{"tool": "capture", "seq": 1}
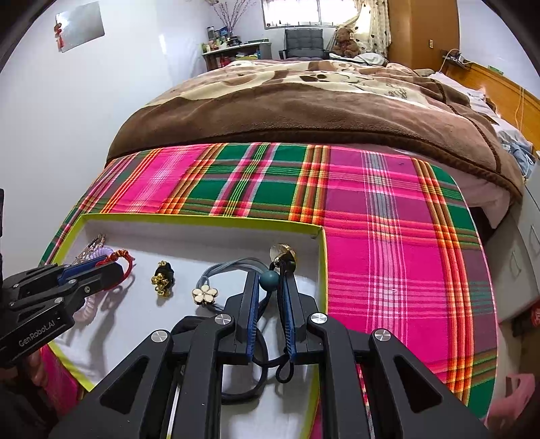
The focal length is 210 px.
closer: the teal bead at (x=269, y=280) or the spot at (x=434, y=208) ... the teal bead at (x=269, y=280)
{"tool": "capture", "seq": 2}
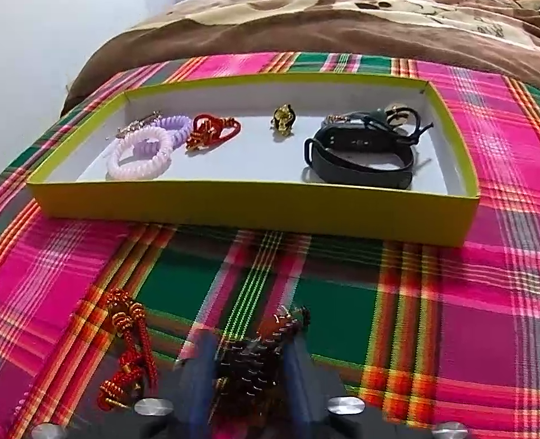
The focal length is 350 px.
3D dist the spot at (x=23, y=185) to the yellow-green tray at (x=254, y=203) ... 25.0 centimeters
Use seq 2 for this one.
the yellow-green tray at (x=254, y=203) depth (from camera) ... 16.8 centimeters
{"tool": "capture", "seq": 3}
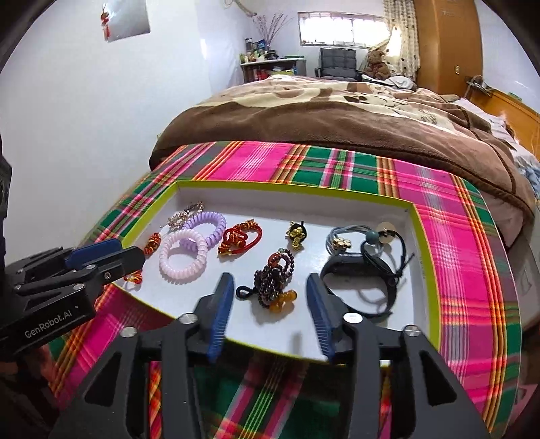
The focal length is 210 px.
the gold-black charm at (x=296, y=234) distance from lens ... 18.1 centimeters
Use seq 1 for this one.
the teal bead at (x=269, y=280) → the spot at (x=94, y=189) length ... 35.4 centimeters
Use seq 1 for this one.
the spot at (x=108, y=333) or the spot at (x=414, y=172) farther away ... the spot at (x=414, y=172)
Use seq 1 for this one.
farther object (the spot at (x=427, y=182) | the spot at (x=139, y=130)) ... the spot at (x=139, y=130)
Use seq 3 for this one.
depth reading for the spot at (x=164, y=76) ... 118.0 centimeters
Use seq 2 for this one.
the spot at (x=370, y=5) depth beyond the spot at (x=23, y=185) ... 60.2 centimeters
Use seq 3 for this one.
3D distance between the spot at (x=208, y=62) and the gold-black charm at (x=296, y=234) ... 225.0 centimeters
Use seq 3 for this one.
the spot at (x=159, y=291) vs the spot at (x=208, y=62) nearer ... the spot at (x=159, y=291)
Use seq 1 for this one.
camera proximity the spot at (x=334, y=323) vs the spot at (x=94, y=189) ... the spot at (x=334, y=323)
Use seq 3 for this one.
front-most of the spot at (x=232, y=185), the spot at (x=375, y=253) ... the spot at (x=375, y=253)
